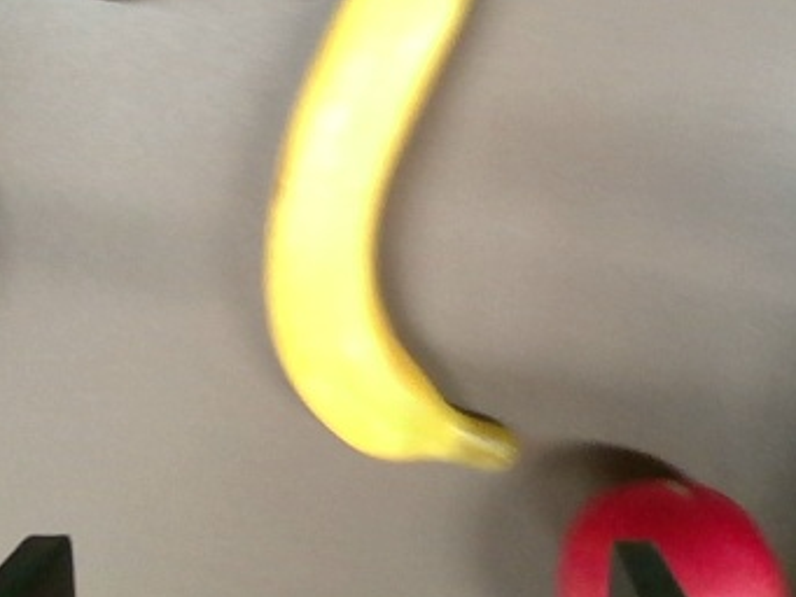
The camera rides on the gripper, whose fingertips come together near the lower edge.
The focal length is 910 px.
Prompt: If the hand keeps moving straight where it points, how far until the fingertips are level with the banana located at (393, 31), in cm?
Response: Roughly 12.5cm

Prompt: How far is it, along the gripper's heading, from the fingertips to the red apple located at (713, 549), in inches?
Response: Roughly 4.4in

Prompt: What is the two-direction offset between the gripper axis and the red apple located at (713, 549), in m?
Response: 0.108m right, 0.042m down

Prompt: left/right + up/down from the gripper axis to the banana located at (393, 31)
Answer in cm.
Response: 0.9cm right, 11.8cm up

